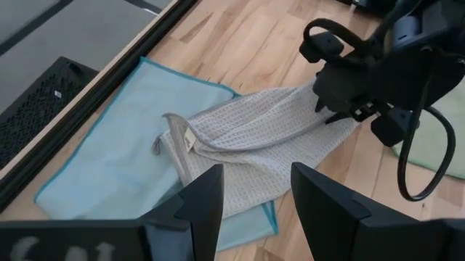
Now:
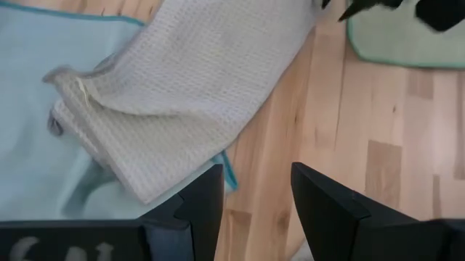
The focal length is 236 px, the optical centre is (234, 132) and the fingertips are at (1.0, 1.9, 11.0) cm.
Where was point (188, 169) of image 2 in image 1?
[244, 206]
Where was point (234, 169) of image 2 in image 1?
[277, 217]
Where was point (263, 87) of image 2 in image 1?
[313, 159]
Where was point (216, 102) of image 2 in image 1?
[276, 161]
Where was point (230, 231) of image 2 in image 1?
out of view
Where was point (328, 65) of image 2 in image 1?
[369, 154]
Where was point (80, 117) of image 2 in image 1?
[178, 145]
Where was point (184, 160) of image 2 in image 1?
[242, 198]
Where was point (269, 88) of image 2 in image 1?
[318, 160]
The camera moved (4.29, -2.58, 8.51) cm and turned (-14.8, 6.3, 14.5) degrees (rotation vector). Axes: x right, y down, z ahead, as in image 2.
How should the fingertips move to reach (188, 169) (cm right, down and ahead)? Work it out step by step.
Match in image 1: (244, 206)
Lens distortion: small
Corrected for the turn = (244, 206) rotated by (14.8, -6.3, -14.5) degrees = (228, 142)
Parallax in x = 228 - 188 = 40 px
Pixels from centre = 228 - 234 = -6 px
Depth = (focal length * move right - pixels from centre * move ahead) / parallax = (236 * 4.29 - (-6) * 8.51) / 40 = (1012.44 - (-51.06)) / 40 = 1063.5 / 40 = 26.6 cm
Right of the camera = (x - centre x) * depth / focal length = (188 - 234) * 26.6 / 236 = -5.2 cm
Down from the camera = (y - centre y) * depth / focal length = (169 - 132) * 26.6 / 236 = 4.2 cm
Offset = (right, down, depth) - fingertips = (-5.2, 4.2, 26.6) - (1.0, 1.9, 11.0) = (-6.2, 2.3, 15.6) cm
Would closing now pinch that exact spot? no
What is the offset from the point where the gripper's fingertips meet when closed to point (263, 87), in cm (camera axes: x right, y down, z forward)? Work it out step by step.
Match in image 1: (313, 159)
Lens distortion: small
Corrected for the turn = (313, 159) rotated by (14.8, -6.3, -14.5) degrees = (283, 81)
Parallax in x = 283 - 263 = 20 px
Pixels from centre = 283 - 234 = 49 px
Depth = (focal length * move right - pixels from centre * move ahead) / parallax = (236 * 4.29 - 49 * 8.51) / 20 = (1012.44 - 416.99) / 20 = 595.45 / 20 = 29.8 cm
Right of the camera = (x - centre x) * depth / focal length = (263 - 234) * 29.8 / 236 = 3.7 cm
Down from the camera = (y - centre y) * depth / focal length = (87 - 132) * 29.8 / 236 = -5.7 cm
Offset = (right, down, depth) - fingertips = (3.7, -5.7, 29.8) - (1.0, 1.9, 11.0) = (2.7, -7.6, 18.8) cm
Would closing now pinch that exact spot? no
